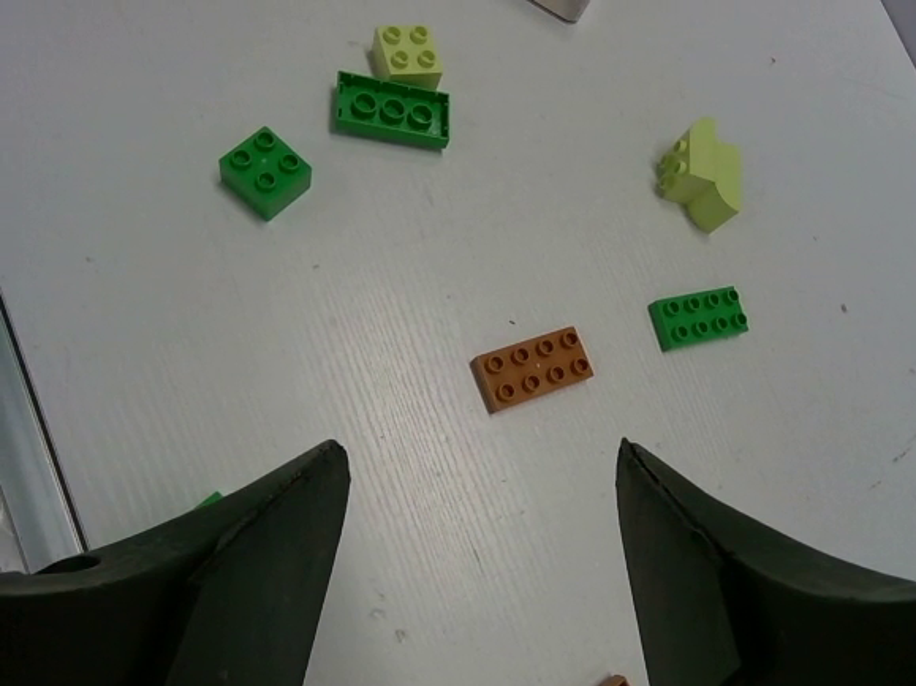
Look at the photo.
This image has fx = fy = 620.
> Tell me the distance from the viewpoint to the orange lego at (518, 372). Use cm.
around 34.0 cm
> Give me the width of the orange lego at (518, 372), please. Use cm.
around 3.0 cm
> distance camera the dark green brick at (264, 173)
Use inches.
around 11.9 in
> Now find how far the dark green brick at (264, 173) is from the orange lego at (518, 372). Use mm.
around 163 mm
